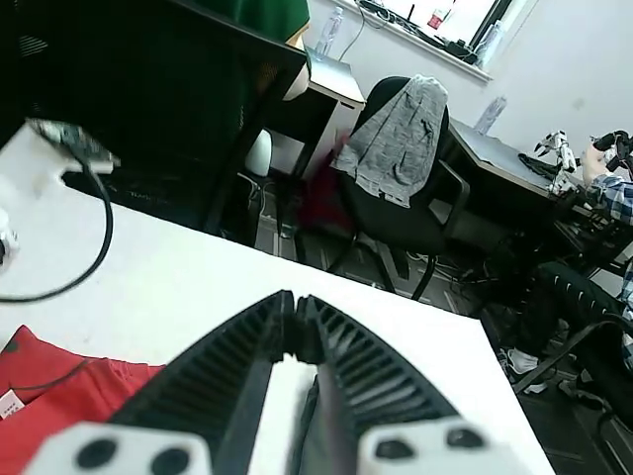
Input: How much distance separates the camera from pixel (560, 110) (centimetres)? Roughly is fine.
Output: It's about 242 centimetres away.
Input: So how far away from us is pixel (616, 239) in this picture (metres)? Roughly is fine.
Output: Close to 1.88 metres.
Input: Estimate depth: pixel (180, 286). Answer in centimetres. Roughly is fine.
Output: I'd estimate 53 centimetres.
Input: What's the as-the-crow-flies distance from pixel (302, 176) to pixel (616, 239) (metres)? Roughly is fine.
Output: approx 1.41 metres
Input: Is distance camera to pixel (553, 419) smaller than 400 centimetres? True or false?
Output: True.
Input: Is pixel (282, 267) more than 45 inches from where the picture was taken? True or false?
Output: False.
